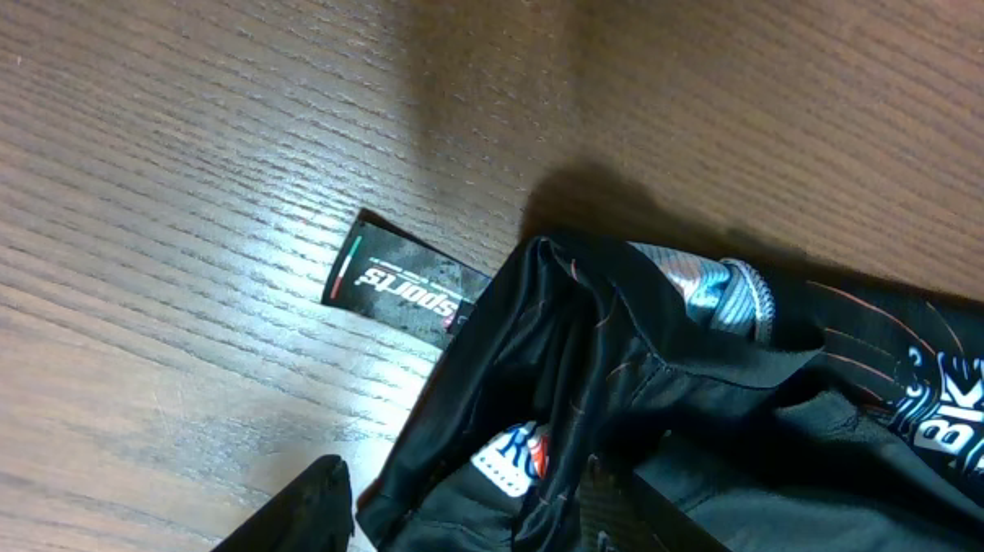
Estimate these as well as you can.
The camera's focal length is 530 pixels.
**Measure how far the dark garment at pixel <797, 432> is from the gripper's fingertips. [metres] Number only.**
0.15

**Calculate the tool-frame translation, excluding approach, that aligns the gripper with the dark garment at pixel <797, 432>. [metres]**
0.12 to the right, 0.05 down

